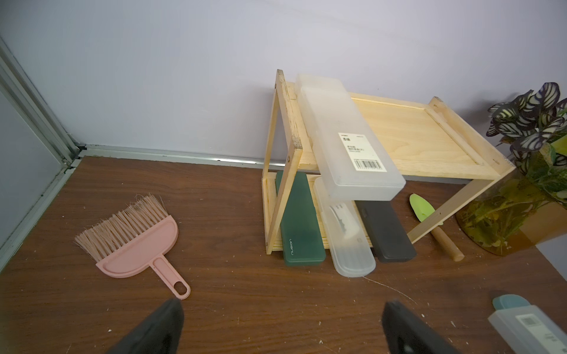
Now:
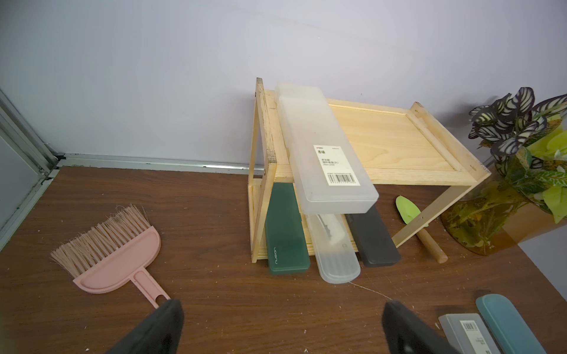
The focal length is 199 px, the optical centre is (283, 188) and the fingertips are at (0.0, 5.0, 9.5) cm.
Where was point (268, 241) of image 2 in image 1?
[284, 233]
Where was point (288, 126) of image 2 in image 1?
[312, 115]
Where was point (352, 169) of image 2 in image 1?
[378, 156]
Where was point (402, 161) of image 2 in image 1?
[424, 153]
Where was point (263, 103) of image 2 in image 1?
[285, 93]
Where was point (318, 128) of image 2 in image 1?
[341, 117]
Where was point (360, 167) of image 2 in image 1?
[385, 155]
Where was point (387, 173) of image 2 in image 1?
[408, 164]
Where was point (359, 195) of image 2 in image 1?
[386, 181]
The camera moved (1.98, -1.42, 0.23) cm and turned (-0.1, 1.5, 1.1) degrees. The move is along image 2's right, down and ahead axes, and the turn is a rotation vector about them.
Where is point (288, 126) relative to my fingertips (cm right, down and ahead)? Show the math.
In image 1: (312, 115)
Lens distortion: small
Without the rotation = (312, 115) rotated by (0.1, -1.5, -1.1) degrees = (305, 114)
Parallax in x = 305 - 288 = 17 px
Pixels from centre = 305 - 283 = 22 px
Depth = (focal length × move right - pixels from centre × move ahead) / parallax = (199 × 1.98 - 22 × 0.23) / 17 = (394.02 - 5.06) / 17 = 388.96 / 17 = 22.9 cm
Right of the camera ≈ 0.6 cm
Down from the camera ≈ -6.7 cm
Offset = (right, down, depth) - fingertips = (0.6, -6.7, 22.9) - (0.0, 5.0, 9.5) = (0.6, -11.7, 13.4) cm
Would closing now pinch that exact spot? no
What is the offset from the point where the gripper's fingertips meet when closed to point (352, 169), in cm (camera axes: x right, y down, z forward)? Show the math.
In image 1: (378, 156)
Lens distortion: small
Without the rotation = (378, 156) rotated by (0.1, -1.5, -1.1) degrees = (371, 154)
Parallax in x = 371 - 352 = 19 px
Pixels from centre = 371 - 283 = 88 px
Depth = (focal length × move right - pixels from centre × move ahead) / parallax = (199 × 1.98 - 88 × 0.23) / 19 = (394.02 - 20.24) / 19 = 373.78 / 19 = 19.7 cm
Right of the camera = (x - centre x) × depth / focal length = (352 - 283) × 19.7 / 199 = 6.8 cm
Down from the camera = (y - centre y) × depth / focal length = (169 - 188) × 19.7 / 199 = -1.9 cm
Offset = (right, down, depth) - fingertips = (6.8, -1.9, 19.7) - (0.0, 5.0, 9.5) = (6.8, -6.9, 10.2) cm
Would closing now pinch that exact spot? no
